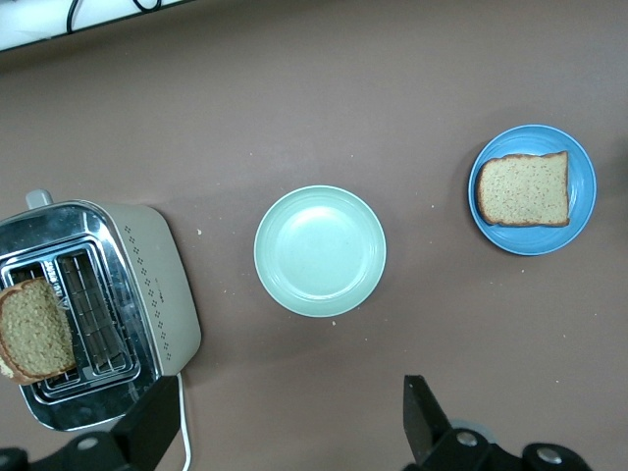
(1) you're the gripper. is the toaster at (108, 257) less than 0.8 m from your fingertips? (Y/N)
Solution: Y
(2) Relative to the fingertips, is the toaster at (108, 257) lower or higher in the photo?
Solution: In the photo, the toaster at (108, 257) appears higher than the fingertips.
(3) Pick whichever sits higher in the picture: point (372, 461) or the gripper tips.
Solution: In the picture, the gripper tips appear higher than point (372, 461).
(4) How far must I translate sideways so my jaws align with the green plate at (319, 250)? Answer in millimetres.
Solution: Roughly 13 mm to the right.
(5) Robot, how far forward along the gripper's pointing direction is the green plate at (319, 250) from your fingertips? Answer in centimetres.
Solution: The green plate at (319, 250): 42.9 cm.
